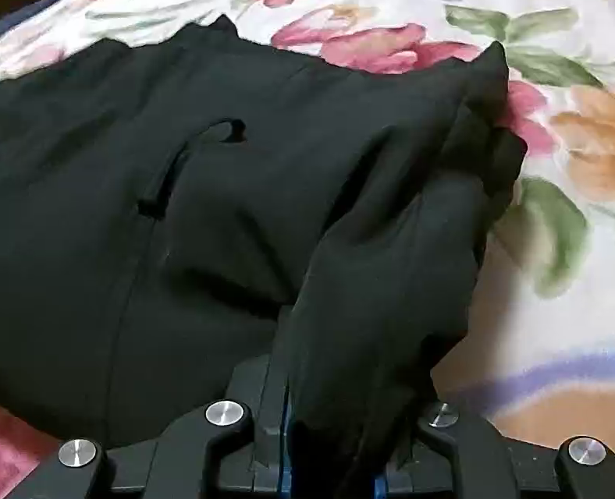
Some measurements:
what depth is the spot at pixel (x=65, y=350) at -> 14.8 cm
what depth is the spot at pixel (x=560, y=457) at -> 6.7 cm
what depth is the spot at pixel (x=498, y=341) at -> 17.8 cm
what depth is the spot at pixel (x=423, y=21) at -> 42.3 cm
what depth is the spot at pixel (x=553, y=133) at -> 26.8 cm
what depth is the spot at pixel (x=104, y=433) at -> 13.9 cm
What is the distance between the camera and the spot at pixel (x=596, y=122)? -> 27.2 cm
What distance is there between the spot at pixel (x=553, y=133) and the spot at pixel (x=498, y=341)? -> 16.0 cm
